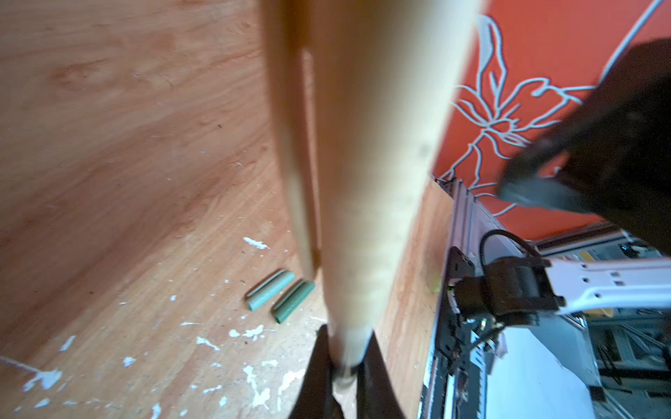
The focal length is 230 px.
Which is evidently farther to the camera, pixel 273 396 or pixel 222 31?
pixel 222 31

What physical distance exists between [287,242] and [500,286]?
305mm

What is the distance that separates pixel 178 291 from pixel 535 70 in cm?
63.5

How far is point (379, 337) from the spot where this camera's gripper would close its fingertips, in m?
0.265

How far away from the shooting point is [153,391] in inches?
7.66

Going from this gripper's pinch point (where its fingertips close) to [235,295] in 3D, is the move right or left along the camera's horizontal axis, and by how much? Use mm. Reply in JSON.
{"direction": "left", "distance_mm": 113}

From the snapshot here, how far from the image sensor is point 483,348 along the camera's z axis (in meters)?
0.419

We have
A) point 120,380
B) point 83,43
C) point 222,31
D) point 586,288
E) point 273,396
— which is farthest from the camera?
point 222,31

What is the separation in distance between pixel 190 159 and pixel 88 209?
101 mm

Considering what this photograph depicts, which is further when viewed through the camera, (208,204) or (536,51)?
(536,51)

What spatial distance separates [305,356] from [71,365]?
0.191 metres

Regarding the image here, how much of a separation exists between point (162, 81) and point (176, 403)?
0.336 m

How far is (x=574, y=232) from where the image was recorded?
0.578 m

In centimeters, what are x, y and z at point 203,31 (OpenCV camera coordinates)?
(-21.9, -25.3, 37.4)

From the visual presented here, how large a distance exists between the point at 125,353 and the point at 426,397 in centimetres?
35.1

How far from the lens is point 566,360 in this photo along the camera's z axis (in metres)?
0.546

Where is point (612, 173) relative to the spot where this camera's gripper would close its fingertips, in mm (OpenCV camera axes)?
(117, -62, 7)

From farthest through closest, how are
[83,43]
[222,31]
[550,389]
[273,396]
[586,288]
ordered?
[550,389] → [222,31] → [586,288] → [83,43] → [273,396]

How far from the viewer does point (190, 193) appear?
0.884 feet

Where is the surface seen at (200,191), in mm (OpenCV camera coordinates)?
(-165, -10, 276)

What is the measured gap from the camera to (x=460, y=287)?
402mm

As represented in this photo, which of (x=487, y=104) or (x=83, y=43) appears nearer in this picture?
(x=83, y=43)

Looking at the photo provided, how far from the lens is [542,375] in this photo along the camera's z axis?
0.475m

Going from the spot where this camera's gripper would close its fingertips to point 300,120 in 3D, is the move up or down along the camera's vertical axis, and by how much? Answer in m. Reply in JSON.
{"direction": "up", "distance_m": 0.069}

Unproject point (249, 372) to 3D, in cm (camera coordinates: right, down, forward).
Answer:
(-9.1, 15.8, 23.3)

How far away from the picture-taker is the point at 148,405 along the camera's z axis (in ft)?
0.624

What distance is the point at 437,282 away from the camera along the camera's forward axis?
1.391 feet
